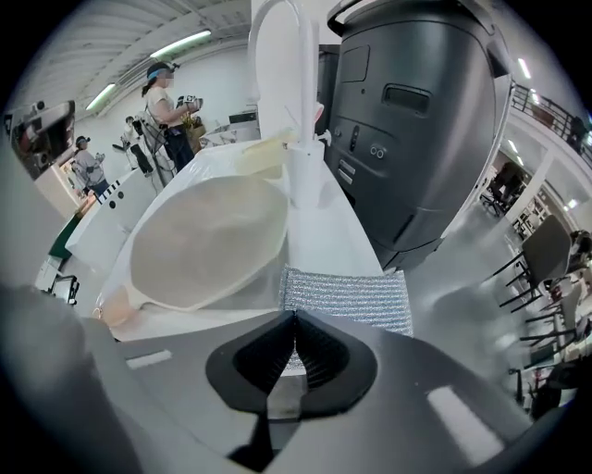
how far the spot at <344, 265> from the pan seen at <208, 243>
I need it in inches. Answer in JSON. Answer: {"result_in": 10.6}
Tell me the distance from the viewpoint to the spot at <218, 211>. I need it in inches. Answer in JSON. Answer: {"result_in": 12.1}
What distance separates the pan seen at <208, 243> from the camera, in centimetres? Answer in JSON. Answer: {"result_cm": 27.2}
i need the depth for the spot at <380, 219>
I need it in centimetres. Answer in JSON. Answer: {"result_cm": 41.1}
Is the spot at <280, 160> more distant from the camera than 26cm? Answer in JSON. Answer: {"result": true}
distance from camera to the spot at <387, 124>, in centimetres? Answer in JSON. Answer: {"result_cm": 26.1}
